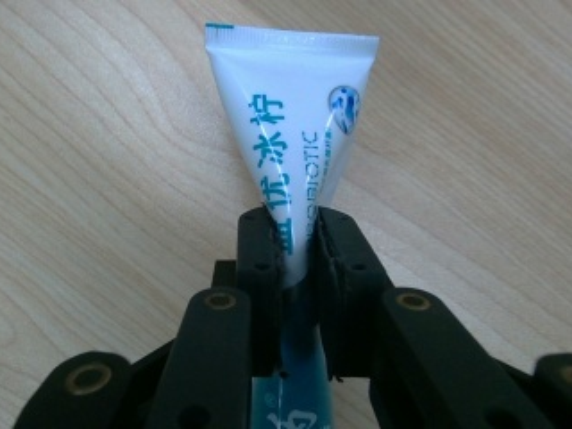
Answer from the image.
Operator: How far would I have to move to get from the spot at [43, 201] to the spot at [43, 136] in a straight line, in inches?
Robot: 0.9
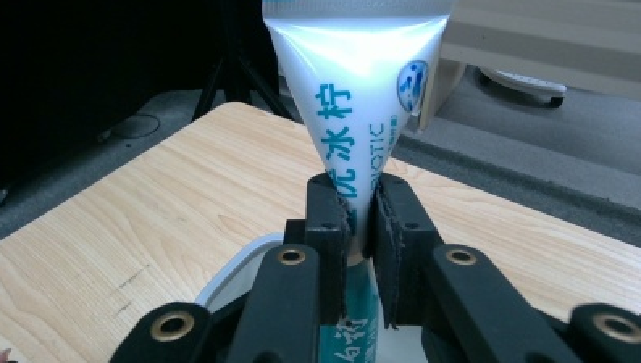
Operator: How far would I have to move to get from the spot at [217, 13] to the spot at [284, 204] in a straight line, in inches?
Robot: 45.7
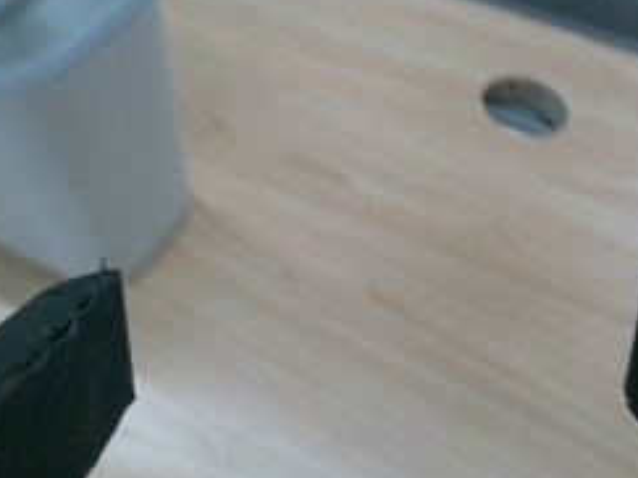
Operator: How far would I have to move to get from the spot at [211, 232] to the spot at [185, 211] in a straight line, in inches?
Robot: 0.6
